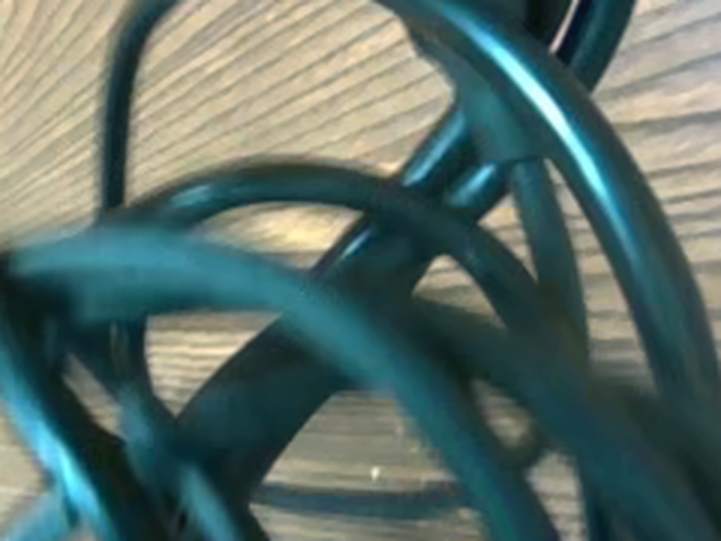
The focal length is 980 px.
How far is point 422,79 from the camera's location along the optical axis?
27.5 centimetres

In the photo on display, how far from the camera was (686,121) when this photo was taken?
22.8cm

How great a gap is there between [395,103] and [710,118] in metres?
0.085

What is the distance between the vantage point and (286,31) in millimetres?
311

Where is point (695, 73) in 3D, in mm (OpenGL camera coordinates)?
(68, 40, -228)

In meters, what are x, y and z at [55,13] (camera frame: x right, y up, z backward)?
(-0.128, 0.109, -0.404)

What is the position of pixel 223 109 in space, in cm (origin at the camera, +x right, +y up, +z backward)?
(-4.6, 5.3, -32.7)

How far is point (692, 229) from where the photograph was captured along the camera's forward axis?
0.224 m

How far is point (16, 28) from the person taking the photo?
0.426m

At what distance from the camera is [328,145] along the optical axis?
0.295 m

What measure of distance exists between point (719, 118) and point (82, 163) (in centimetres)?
24.1

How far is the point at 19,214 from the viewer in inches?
16.23

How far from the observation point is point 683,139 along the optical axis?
0.228 meters

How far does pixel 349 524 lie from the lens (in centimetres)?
27.7
